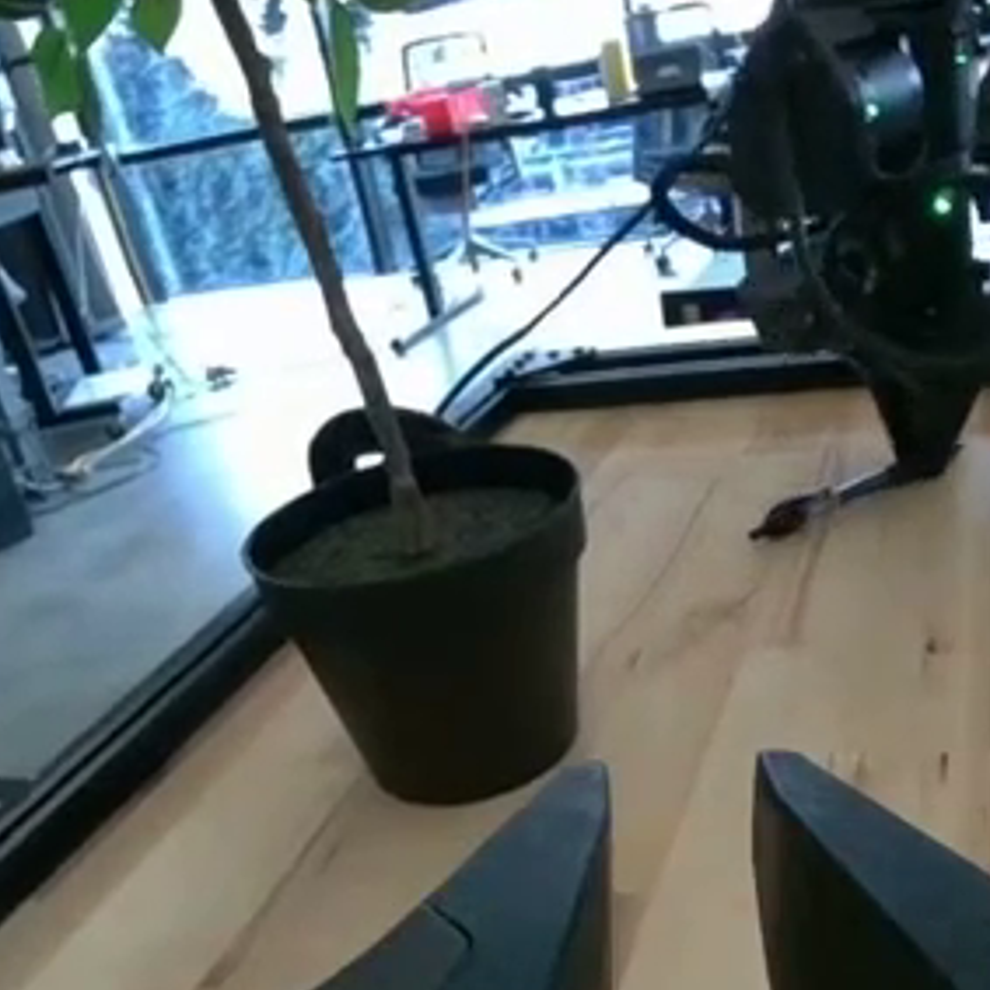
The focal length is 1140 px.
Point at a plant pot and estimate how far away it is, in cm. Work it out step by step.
Pixel: (439, 638)
Edge pixels: (310, 667), (575, 588)
Span in the image = √((575 - 310)² + (667 - 588)²) = 277 px
Physical span ≈ 9.3 cm
Depth = focal length × physical span / span in the image = 1140 × 9.3 / 277 = 38.3 cm
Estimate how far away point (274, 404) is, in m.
4.337
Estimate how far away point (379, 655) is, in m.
0.365
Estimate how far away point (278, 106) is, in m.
0.333
